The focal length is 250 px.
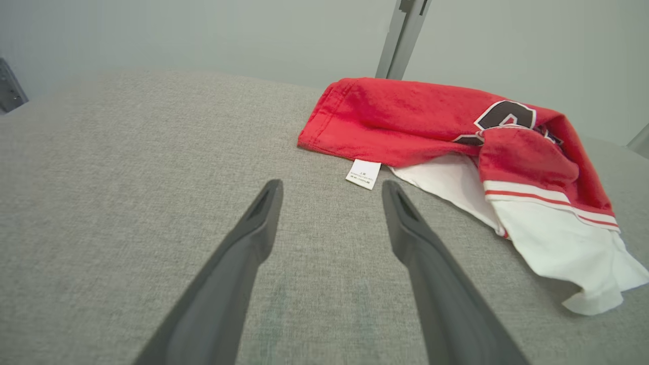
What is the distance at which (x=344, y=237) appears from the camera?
0.585ft

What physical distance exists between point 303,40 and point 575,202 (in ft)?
1.929

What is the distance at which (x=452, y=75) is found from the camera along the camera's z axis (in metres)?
0.667

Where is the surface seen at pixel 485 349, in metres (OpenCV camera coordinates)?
(0.034, 0.037, 0.050)

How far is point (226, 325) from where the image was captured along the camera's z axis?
0.059 meters

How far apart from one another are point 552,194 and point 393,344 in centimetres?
20.1

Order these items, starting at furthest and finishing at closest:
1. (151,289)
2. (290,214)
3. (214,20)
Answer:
(214,20), (290,214), (151,289)

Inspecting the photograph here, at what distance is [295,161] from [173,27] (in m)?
0.571

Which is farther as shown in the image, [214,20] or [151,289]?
[214,20]

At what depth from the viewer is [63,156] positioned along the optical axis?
0.193m

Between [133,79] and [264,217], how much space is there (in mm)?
353

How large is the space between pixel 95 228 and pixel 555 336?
1.013 feet

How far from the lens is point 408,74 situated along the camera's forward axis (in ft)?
2.171

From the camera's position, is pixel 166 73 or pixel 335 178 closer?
pixel 335 178

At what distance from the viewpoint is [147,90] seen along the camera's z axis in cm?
29.2

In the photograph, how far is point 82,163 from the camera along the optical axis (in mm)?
190

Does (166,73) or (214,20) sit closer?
(166,73)

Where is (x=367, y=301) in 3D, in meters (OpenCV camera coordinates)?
(0.026, 0.078, 0.150)

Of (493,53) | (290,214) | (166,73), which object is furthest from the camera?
(493,53)

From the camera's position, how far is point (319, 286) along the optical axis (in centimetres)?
15.1

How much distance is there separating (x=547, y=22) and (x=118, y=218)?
907 mm

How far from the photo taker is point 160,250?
15.1 centimetres

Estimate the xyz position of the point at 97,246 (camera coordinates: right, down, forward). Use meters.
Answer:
(-0.140, 0.044, 0.146)
